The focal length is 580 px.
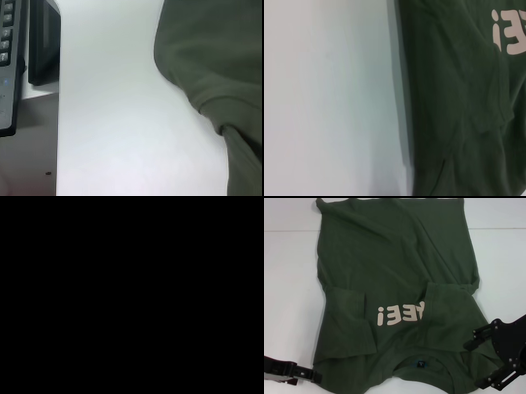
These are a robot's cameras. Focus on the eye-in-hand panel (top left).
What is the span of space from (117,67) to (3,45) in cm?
30.6

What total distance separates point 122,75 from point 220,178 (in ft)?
0.332

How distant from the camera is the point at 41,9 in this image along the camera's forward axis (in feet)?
2.275

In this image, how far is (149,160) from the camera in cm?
37.0

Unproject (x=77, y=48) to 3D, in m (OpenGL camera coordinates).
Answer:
(-0.040, 0.036, -0.431)

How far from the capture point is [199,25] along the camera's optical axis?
1.359 feet

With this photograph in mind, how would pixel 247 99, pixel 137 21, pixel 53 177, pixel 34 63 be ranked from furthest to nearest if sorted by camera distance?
pixel 53 177 → pixel 34 63 → pixel 137 21 → pixel 247 99

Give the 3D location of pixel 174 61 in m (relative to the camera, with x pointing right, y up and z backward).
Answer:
(0.029, 0.024, -0.388)

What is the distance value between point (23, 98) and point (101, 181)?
317mm

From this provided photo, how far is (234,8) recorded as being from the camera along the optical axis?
0.423 metres

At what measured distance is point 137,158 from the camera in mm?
373

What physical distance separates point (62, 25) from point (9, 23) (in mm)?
276

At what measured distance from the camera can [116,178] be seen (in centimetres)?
36.7

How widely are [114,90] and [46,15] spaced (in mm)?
303

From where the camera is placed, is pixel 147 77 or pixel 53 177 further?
pixel 53 177

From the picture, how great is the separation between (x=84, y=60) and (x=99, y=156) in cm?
8.1

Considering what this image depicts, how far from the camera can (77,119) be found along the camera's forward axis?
397 millimetres

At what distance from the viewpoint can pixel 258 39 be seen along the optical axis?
1.314 ft

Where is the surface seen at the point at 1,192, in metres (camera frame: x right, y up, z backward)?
(-0.183, -0.134, -0.831)

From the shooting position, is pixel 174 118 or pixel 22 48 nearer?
pixel 174 118

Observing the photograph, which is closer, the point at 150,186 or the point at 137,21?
the point at 150,186

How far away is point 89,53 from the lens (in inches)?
16.82

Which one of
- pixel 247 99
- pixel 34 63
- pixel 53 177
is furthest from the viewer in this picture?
pixel 53 177
